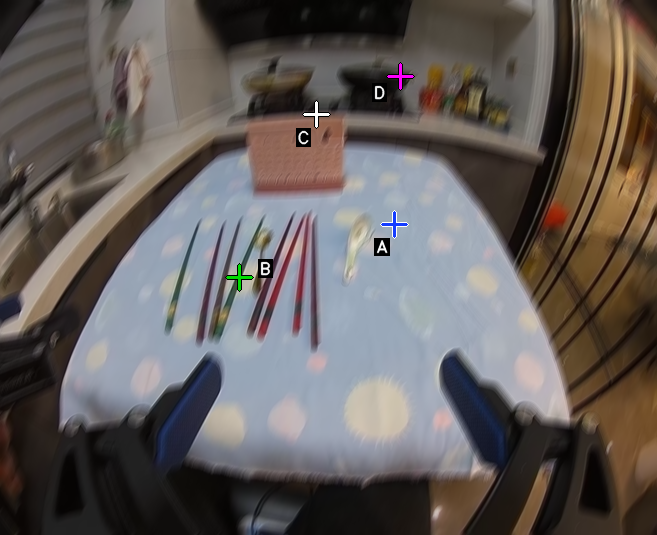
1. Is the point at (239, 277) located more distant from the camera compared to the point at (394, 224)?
No
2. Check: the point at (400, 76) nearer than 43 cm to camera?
No
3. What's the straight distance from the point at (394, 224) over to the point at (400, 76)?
67.9 cm
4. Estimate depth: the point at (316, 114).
90.9 cm
